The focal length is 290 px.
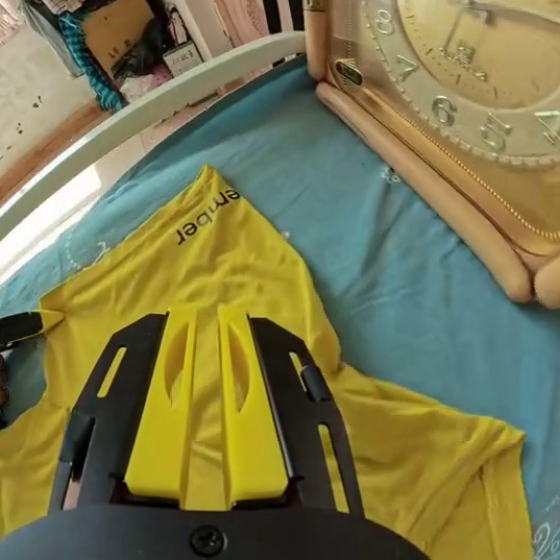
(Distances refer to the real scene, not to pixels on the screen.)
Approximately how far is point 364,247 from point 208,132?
28.0 cm

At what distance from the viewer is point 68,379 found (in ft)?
0.82

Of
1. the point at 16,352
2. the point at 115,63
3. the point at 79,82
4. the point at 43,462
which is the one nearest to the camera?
the point at 43,462

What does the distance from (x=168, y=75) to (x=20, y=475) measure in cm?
186.4

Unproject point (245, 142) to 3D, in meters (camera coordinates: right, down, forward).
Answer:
(-0.040, -0.188, 0.378)

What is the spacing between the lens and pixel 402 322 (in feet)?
0.81

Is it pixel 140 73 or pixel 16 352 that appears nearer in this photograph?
pixel 16 352

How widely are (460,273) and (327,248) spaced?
0.426 ft

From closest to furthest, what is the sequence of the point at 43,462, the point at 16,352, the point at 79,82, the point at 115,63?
1. the point at 43,462
2. the point at 16,352
3. the point at 115,63
4. the point at 79,82

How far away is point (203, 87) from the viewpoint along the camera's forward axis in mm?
337

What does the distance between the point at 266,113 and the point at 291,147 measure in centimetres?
8.6

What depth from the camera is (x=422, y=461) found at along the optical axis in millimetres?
177

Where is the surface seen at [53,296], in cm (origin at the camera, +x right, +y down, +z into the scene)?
(-28.4, 1.5, 29.4)

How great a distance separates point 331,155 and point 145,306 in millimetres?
277

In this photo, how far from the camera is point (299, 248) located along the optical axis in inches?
11.62

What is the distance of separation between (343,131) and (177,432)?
1.266 ft

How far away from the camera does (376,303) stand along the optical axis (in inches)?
10.10

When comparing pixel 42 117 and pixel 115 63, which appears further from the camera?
pixel 42 117

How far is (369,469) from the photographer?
18.7cm

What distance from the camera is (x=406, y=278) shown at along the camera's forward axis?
26.2 centimetres

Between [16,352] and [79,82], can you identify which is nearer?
[16,352]

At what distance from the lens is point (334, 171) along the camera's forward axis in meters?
0.33

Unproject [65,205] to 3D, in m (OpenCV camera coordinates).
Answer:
(-1.330, -0.520, 1.492)
